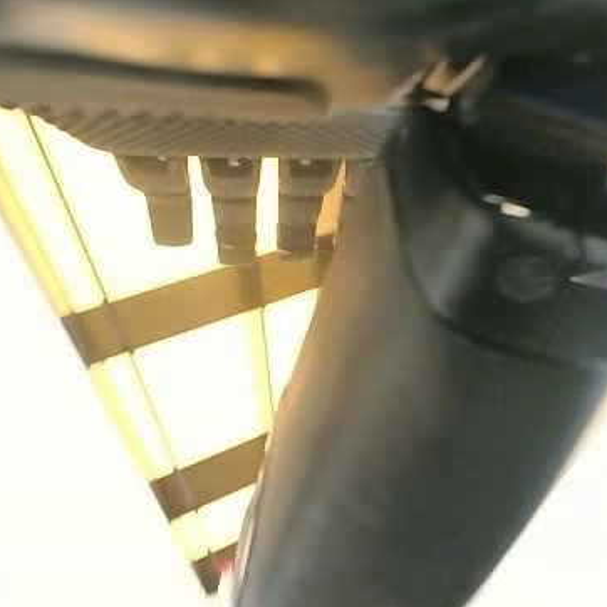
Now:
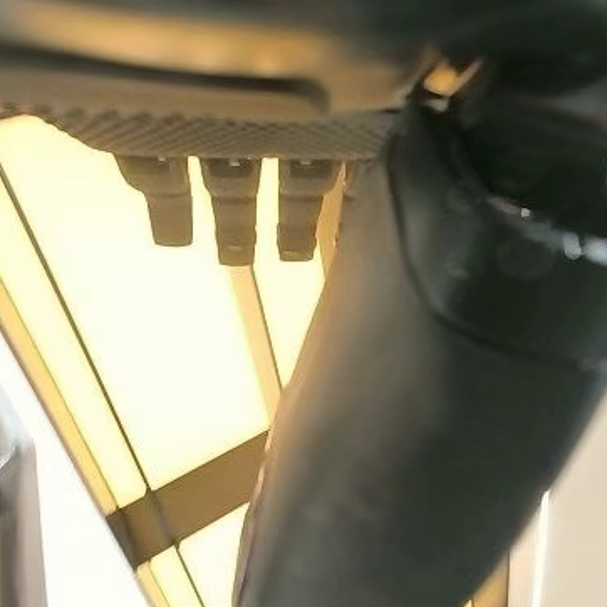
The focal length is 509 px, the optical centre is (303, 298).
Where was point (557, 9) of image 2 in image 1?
on the gripper
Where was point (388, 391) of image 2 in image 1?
on the gripper
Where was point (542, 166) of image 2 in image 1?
on the gripper
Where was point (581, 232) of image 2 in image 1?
on the gripper
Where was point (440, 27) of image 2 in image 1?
on the gripper
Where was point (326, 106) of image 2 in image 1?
on the gripper
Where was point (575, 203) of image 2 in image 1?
on the gripper
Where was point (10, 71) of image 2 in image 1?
on the gripper
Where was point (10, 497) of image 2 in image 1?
out of view
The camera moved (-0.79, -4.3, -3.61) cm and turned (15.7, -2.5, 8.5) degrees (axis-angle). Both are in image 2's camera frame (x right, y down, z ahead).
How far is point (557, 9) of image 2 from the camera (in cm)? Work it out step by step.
In image 1: it moves with the camera, so can't triangulate
Depth ≈ 5.1 cm
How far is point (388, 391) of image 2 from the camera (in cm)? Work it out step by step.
In image 1: it moves with the camera, so can't triangulate
Depth ≈ 6.4 cm
